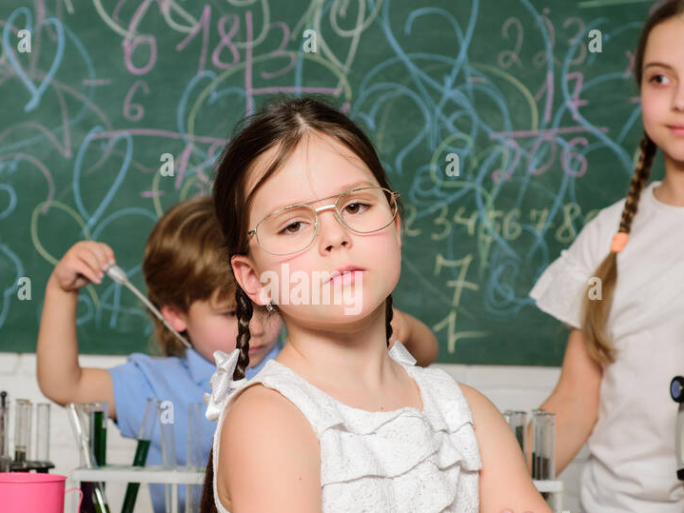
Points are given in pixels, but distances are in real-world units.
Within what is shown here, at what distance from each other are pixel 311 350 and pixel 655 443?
1.04m

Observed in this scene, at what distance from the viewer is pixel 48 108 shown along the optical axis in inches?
113

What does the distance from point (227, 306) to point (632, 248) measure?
739 mm

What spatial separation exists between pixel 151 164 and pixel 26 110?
357mm

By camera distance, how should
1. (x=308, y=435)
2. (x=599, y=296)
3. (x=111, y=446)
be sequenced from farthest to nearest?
(x=111, y=446), (x=599, y=296), (x=308, y=435)

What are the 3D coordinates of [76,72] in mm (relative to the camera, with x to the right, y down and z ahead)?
(-700, -482, 2878)

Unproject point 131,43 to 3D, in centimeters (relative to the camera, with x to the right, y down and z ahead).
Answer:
(-56, -56, 289)

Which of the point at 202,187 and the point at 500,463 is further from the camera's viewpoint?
the point at 202,187

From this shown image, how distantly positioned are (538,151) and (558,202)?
0.47 ft

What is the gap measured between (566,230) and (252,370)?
1.36 m

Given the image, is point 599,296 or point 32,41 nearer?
point 599,296

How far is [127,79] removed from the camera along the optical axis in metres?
2.88

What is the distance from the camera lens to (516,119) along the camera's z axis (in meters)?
2.90

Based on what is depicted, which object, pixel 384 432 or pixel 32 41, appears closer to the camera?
pixel 384 432

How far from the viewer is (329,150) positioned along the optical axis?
42.9 inches

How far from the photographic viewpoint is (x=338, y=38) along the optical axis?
291 centimetres

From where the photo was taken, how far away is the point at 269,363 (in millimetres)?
1086

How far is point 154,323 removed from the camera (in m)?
2.46

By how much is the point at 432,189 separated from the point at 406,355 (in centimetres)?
168

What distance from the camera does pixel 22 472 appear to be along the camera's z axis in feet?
4.85

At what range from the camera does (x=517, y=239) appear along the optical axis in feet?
9.47

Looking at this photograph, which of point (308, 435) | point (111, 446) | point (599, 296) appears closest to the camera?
point (308, 435)

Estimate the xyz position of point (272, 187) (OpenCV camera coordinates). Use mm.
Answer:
(-69, -68, 1072)
